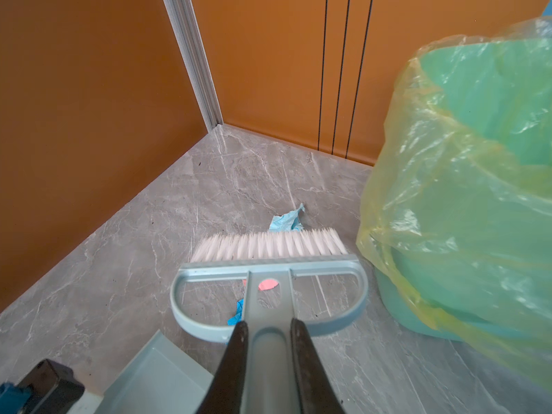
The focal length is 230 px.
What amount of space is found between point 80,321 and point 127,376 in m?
0.17

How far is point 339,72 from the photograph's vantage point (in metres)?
0.45

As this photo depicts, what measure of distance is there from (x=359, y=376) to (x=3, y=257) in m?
0.61

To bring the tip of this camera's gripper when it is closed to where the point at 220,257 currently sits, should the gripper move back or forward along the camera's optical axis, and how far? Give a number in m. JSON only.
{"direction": "forward", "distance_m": 0.028}

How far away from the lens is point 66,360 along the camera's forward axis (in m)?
0.34

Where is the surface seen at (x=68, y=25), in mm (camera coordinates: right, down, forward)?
(-355, -291, 377)

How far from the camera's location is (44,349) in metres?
0.35

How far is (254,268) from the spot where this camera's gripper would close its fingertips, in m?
0.03

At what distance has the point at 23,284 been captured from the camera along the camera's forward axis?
441 millimetres

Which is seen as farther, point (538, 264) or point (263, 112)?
point (263, 112)

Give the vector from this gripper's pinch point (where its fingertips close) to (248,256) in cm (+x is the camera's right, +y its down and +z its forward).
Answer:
(-1.1, -2.3, 2.8)

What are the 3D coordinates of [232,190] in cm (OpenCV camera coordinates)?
(-9.8, -3.5, 51.3)

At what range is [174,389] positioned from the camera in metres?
0.27

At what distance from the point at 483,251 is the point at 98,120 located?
2.009ft

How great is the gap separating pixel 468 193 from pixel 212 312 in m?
0.34

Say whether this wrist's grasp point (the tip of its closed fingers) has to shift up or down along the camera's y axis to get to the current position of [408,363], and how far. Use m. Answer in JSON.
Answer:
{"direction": "down", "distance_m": 0.136}

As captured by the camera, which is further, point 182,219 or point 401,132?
point 182,219

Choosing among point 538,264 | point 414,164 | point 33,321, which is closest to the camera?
point 538,264

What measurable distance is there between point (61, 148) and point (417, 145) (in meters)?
0.57

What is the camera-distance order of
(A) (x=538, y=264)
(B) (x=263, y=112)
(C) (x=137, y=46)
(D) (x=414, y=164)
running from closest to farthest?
(A) (x=538, y=264)
(D) (x=414, y=164)
(C) (x=137, y=46)
(B) (x=263, y=112)

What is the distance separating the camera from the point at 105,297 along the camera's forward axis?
38.8cm

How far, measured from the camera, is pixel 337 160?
1.769ft

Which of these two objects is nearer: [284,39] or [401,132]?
[401,132]

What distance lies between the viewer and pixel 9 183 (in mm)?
382

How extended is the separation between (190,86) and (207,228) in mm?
392

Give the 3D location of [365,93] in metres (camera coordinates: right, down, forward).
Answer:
(0.173, -0.206, 0.450)

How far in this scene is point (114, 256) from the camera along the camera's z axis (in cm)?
43.6
